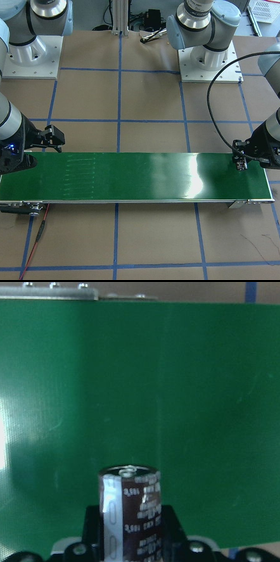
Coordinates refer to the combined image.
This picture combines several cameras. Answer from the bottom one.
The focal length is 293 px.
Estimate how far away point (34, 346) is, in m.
0.154
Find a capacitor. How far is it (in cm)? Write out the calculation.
Location: (130, 513)
Edge pixels: (100, 517), (161, 517)
Size in pixels = 161 - 100 = 61 px
Physical size ≈ 2.8 cm
Depth = focal length × physical size / size in pixels = 293 × 2.8 / 61 = 13.4 cm
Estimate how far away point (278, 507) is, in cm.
19.4
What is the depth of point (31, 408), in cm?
15.9
